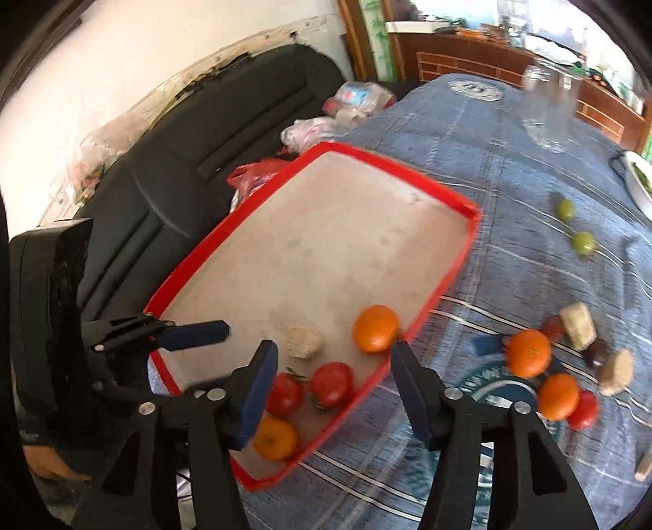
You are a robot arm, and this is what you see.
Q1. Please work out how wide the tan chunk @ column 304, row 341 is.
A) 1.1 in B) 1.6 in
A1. A) 1.1 in

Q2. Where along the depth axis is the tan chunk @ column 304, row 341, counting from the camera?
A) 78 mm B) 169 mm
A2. B) 169 mm

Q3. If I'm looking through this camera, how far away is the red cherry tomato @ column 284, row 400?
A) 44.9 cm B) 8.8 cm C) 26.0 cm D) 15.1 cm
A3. D) 15.1 cm

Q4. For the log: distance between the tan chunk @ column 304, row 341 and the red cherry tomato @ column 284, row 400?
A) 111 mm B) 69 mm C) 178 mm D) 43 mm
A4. D) 43 mm

